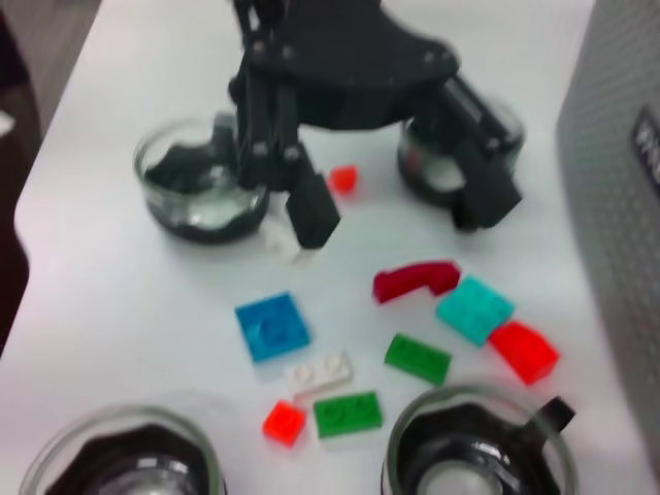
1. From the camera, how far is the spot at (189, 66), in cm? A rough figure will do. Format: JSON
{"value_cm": 49}
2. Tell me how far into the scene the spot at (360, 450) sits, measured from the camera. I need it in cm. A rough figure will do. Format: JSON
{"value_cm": 30}
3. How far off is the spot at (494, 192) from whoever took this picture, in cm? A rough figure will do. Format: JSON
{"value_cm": 25}
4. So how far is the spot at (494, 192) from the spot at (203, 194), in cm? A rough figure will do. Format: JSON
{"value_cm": 20}
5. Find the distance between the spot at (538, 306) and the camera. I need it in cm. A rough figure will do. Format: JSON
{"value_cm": 35}
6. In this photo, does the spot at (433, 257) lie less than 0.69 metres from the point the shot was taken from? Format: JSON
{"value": true}
